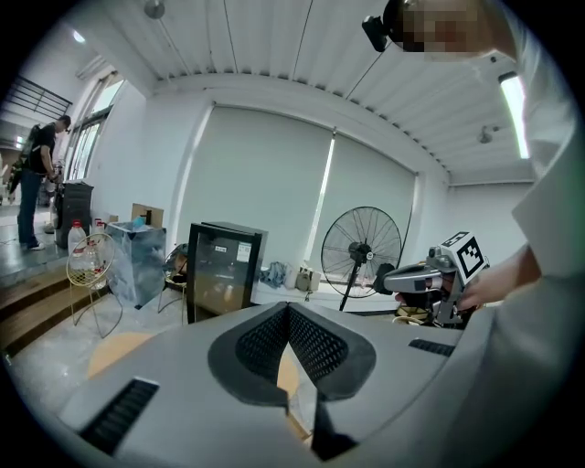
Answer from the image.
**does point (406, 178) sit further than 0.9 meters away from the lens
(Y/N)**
Y

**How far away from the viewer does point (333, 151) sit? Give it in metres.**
approx. 1.64 meters

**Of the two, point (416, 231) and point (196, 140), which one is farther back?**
point (416, 231)

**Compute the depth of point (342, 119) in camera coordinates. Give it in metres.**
approx. 1.42 meters

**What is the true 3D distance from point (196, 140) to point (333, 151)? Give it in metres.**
approx. 1.78 meters

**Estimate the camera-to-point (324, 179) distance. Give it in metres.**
approx. 1.68 meters

